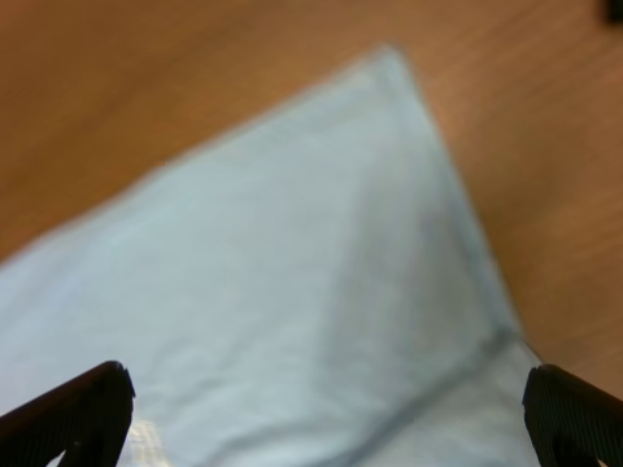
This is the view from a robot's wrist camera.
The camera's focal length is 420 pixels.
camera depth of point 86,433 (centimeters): 8.1
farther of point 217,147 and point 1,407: point 1,407
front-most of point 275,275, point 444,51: point 444,51
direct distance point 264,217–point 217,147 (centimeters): 5.7
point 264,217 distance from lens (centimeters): 28.3
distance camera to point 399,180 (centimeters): 25.7
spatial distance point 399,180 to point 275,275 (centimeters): 10.2
